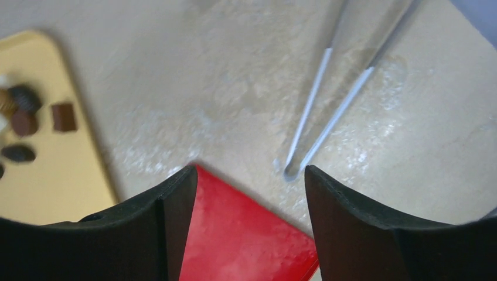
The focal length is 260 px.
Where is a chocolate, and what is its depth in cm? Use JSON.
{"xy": [63, 110], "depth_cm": 29.7}
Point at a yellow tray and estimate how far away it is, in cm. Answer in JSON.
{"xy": [55, 189], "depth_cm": 33.1}
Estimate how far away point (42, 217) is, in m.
0.339
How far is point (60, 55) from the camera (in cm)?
30.2
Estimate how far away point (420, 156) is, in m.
0.281
